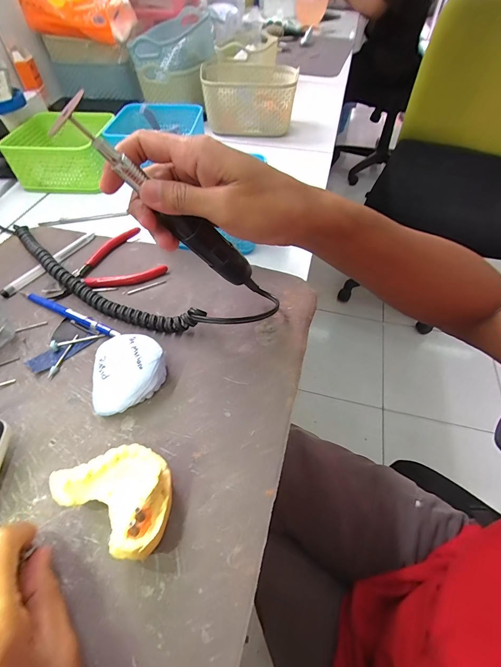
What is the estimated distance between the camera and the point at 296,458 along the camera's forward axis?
1.375 ft

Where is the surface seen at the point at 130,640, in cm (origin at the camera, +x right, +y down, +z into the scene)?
(-6.7, 17.0, 17.9)

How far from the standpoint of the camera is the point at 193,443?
0.806 ft

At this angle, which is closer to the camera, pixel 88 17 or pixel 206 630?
pixel 206 630

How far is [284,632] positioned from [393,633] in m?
0.131

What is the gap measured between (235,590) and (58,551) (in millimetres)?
114

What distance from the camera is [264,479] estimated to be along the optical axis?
23.1 cm

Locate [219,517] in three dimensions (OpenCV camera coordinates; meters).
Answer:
(-0.021, 0.124, 0.216)

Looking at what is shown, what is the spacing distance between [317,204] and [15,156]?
44.3 centimetres

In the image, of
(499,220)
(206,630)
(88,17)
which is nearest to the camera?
(206,630)

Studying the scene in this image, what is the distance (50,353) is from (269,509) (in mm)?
232

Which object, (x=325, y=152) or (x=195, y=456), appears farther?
(x=325, y=152)

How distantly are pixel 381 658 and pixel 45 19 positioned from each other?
0.997 metres

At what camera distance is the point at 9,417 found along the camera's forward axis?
25.6cm

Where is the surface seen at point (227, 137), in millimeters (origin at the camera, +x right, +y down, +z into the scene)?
(-44, -368, 591)

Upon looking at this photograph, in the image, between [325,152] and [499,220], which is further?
[499,220]

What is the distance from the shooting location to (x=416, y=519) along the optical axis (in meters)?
0.404

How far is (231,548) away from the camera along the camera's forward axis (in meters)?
0.206

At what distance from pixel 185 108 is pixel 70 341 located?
43.0 centimetres

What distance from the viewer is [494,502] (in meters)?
0.933

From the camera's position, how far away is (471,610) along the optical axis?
10.23 inches

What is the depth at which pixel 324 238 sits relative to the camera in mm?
247

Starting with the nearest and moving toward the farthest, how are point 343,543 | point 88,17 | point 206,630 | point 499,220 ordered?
point 206,630
point 343,543
point 88,17
point 499,220
